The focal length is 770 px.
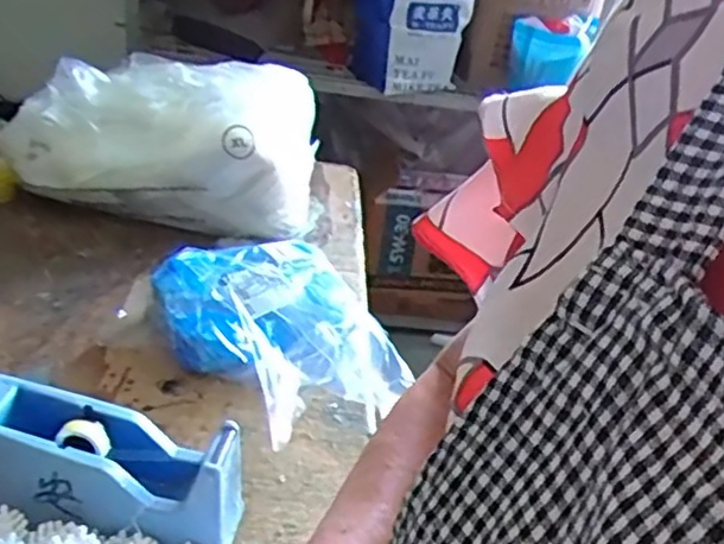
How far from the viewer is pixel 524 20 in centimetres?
176.5

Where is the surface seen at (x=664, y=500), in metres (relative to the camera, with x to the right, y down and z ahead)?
(0.050, 0.038, 0.124)

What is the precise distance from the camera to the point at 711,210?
0.157m

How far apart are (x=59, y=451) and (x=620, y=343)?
0.485 metres

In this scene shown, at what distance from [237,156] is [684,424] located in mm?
869

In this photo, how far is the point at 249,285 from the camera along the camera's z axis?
2.636 feet

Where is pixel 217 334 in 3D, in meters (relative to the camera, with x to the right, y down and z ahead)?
(-0.138, 0.060, 0.733)

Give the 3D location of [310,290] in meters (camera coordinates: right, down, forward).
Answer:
(-0.053, 0.019, 0.794)

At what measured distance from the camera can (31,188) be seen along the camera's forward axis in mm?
996

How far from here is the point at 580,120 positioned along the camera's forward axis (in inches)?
9.02

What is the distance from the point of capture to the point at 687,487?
12.0 cm

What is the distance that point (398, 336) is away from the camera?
2.212 metres

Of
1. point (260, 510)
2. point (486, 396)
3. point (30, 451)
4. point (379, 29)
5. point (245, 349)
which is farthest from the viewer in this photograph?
point (379, 29)

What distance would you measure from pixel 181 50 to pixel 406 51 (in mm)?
517

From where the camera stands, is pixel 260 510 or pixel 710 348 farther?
pixel 260 510

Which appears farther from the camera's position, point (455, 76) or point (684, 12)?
point (455, 76)

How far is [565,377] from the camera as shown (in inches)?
6.35

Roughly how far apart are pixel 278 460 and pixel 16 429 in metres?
0.219

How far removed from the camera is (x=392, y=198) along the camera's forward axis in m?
2.059

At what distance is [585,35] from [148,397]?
4.600ft

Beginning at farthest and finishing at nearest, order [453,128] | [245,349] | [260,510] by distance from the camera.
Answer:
1. [453,128]
2. [245,349]
3. [260,510]

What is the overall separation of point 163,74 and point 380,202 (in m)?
1.049

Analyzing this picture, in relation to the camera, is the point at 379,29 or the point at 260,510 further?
the point at 379,29
